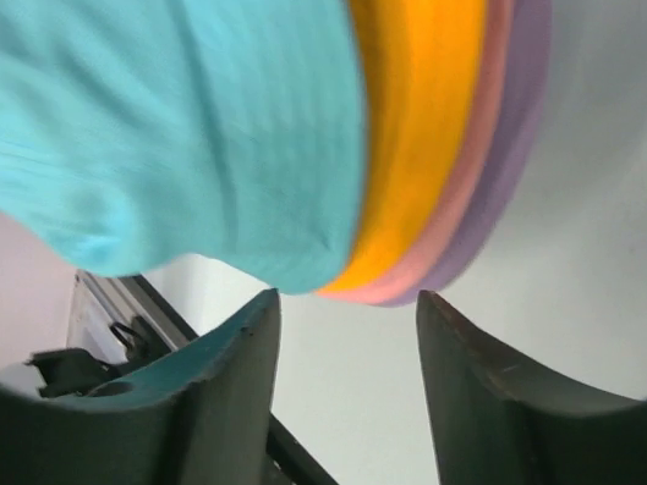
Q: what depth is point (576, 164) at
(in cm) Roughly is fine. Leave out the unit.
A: 27
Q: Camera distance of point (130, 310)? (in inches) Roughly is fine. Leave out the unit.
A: 27
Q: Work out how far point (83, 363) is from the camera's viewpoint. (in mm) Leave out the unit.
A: 526
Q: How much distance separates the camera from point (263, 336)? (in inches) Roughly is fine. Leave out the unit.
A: 5
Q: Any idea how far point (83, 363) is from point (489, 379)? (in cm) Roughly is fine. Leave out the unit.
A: 54
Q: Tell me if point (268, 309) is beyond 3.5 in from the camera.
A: yes
